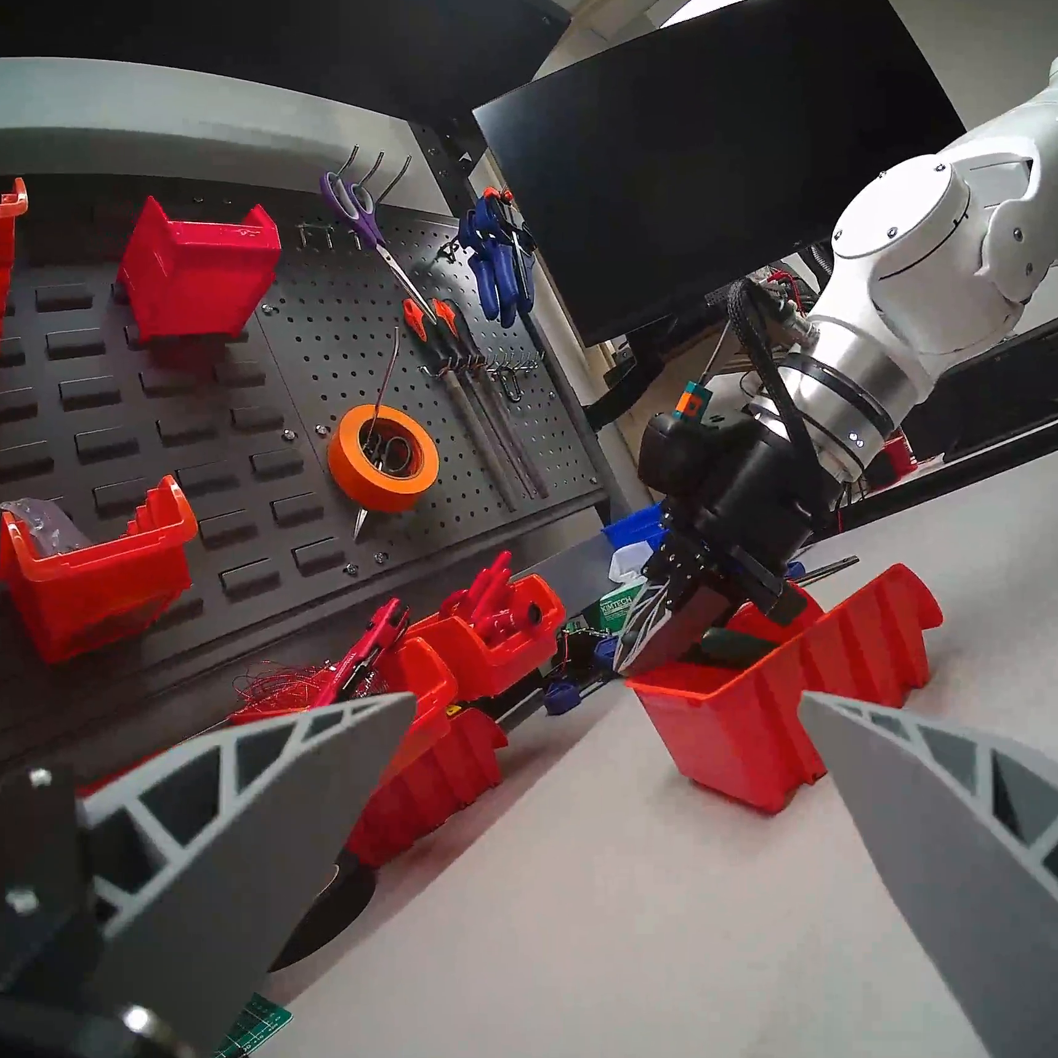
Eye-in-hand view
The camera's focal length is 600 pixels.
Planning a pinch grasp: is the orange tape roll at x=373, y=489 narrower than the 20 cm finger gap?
Yes.
